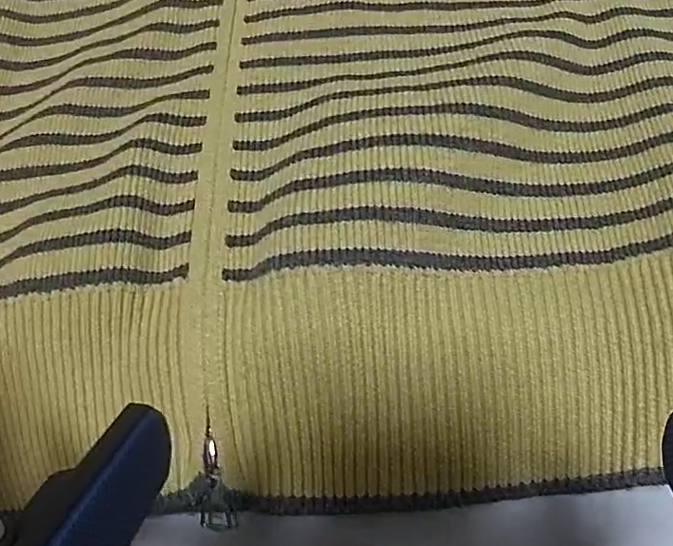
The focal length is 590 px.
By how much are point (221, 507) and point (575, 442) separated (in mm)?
141

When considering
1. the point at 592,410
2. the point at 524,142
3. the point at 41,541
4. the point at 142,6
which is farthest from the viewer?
the point at 142,6

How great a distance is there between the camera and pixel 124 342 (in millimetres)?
231

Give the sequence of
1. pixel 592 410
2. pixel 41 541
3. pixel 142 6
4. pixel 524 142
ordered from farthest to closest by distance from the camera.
pixel 142 6, pixel 524 142, pixel 592 410, pixel 41 541

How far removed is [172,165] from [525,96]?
6.67 inches

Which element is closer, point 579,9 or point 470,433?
point 470,433

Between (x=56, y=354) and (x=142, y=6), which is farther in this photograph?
(x=142, y=6)

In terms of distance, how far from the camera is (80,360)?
0.746ft

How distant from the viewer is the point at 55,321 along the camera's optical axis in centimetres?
23.2

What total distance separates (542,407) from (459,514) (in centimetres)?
5.4

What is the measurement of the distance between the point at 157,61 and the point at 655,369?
0.922ft

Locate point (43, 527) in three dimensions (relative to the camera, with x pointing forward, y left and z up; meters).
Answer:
(0.076, 0.046, -0.039)

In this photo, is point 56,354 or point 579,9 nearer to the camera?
point 56,354

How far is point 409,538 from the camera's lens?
0.706ft

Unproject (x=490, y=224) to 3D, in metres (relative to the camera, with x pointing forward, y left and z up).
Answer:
(0.238, -0.064, 0.020)

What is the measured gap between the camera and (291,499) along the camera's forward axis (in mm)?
211

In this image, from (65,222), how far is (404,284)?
6.19 inches

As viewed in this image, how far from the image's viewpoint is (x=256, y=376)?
0.225m

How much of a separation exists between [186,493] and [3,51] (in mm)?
268

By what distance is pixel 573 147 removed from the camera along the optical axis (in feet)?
0.809

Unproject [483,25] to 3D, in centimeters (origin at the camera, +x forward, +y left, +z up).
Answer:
(27.6, -7.4, 12.8)

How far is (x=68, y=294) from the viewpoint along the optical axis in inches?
9.31

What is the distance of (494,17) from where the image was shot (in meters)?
0.277
